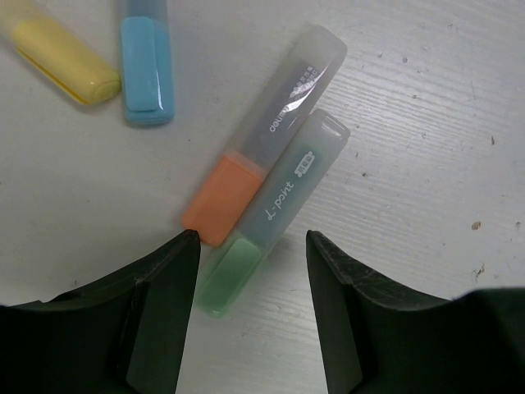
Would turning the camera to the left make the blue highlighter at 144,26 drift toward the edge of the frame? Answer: no
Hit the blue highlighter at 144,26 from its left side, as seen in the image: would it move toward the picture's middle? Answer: yes
